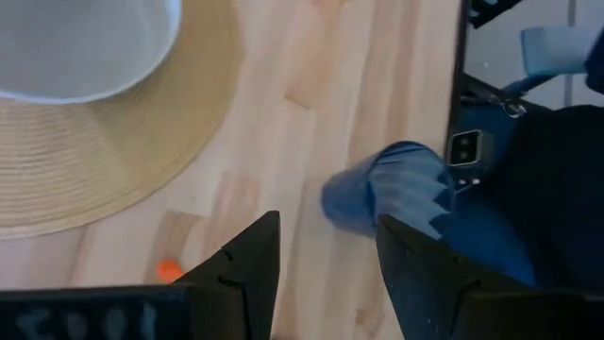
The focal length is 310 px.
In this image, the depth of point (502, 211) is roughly 62.7 centimeters.
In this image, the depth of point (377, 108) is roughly 37.3 centimeters.
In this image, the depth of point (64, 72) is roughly 25.6 centimeters.
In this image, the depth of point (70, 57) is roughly 26.0 centimeters.
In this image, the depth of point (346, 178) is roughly 27.8 centimeters.
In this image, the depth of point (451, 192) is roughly 25.0 centimeters.
